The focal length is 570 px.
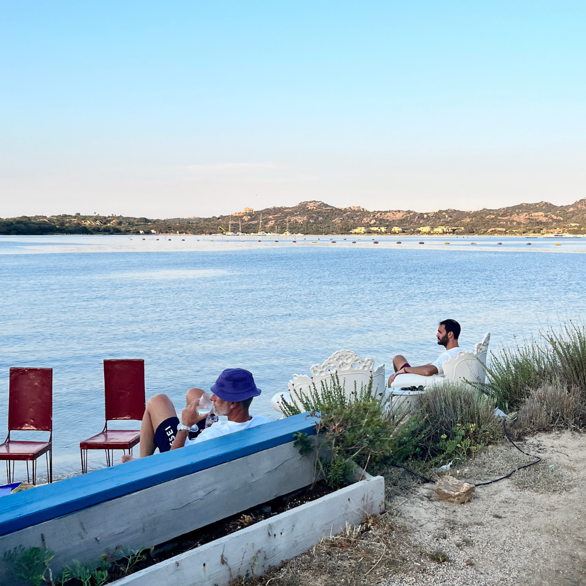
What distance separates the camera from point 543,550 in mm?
2957

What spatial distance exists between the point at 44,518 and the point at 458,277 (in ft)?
125

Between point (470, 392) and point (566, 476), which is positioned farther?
point (470, 392)

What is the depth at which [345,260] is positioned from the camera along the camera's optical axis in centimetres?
6209

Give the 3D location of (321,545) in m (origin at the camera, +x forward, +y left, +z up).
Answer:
(2.90, -0.15, -1.29)

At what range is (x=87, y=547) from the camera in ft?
7.56

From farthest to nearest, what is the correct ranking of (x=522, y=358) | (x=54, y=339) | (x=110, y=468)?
1. (x=54, y=339)
2. (x=522, y=358)
3. (x=110, y=468)

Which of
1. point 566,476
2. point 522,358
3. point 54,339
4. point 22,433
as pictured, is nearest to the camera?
point 566,476

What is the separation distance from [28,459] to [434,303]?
804 inches

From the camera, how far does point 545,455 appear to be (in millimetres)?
4262

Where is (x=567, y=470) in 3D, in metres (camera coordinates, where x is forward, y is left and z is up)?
(3.99, -1.93, -1.25)

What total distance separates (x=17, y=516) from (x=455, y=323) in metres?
5.15

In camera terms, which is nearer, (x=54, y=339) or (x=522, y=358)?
(x=522, y=358)

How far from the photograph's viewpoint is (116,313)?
20672mm

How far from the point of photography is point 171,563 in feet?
7.56

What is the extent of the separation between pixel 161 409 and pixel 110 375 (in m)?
1.47

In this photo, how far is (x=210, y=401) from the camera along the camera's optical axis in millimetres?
3568

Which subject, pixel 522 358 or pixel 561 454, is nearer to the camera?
pixel 561 454

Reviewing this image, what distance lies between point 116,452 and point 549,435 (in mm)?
4463

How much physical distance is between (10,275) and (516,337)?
36.1 metres

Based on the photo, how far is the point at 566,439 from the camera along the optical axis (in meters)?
4.58

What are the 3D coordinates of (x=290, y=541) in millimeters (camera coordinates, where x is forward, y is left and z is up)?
(2785, 11, -1222)

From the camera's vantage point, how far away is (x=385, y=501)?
11.1ft
